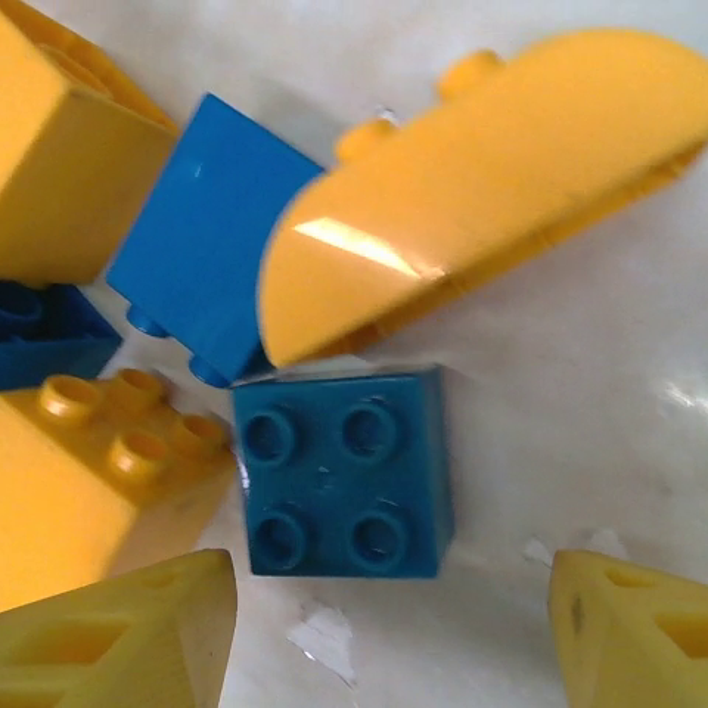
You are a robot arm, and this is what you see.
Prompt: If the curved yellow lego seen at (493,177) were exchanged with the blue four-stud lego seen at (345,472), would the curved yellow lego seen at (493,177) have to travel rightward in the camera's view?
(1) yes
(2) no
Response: 2

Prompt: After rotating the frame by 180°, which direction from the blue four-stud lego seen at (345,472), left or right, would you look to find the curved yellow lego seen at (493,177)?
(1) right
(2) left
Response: 2

